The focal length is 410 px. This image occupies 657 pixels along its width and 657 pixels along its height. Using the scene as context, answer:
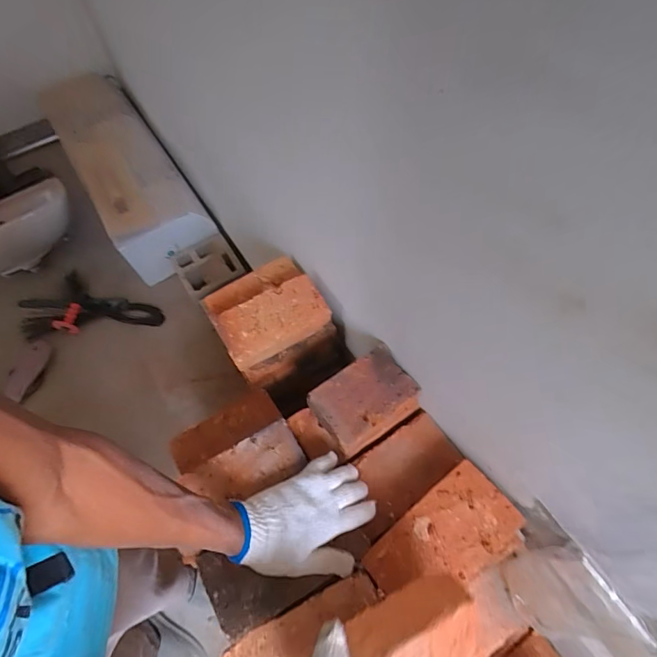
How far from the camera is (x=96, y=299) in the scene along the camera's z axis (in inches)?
55.63

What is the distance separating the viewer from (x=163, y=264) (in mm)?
1395

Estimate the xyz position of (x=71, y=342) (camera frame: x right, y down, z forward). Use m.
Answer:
(-0.846, 0.047, 1.349)

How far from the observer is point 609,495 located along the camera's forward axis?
1.189 ft

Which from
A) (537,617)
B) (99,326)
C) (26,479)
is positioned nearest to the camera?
(26,479)

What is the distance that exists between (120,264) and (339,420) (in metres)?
1.17

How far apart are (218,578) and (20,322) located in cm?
128.6

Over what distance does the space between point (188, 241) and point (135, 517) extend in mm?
1151

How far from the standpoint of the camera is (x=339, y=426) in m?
0.58

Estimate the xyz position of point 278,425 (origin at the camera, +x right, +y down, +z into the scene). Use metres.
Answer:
(-0.070, 0.136, 0.576)

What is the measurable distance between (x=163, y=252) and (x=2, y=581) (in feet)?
4.19

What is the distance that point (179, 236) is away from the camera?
1356mm

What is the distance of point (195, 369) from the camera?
4.261ft

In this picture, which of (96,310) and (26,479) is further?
(96,310)

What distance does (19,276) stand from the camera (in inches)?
55.67

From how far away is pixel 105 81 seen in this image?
1.61m

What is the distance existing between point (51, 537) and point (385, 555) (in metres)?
0.36

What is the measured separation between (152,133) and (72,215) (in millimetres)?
447

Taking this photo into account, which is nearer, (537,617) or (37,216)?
(537,617)

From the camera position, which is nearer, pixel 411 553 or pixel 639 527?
pixel 639 527

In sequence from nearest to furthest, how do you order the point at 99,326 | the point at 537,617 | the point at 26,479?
the point at 26,479
the point at 537,617
the point at 99,326

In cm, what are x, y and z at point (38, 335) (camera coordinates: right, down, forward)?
(-94.8, 2.4, 134.3)

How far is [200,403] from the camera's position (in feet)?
4.07
